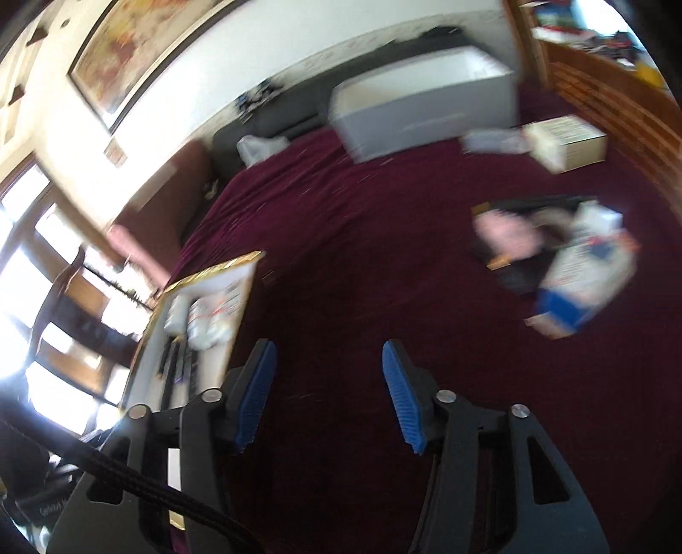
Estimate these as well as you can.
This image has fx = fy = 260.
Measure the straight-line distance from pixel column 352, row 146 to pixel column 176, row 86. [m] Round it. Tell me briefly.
Pixel column 352, row 146 and pixel column 176, row 86 are 1.83 m apart.
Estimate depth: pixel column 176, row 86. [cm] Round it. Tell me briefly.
Relative to the camera, pixel column 176, row 86 sits at a depth of 125 cm.
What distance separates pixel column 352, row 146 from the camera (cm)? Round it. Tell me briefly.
Pixel column 352, row 146 lies at roughly 39 cm from the camera.
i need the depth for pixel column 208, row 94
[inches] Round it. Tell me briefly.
In camera coordinates, pixel column 208, row 94 has a depth of 53 in.
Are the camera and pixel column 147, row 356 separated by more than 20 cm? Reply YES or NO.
YES
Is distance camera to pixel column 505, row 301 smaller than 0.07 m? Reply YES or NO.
NO
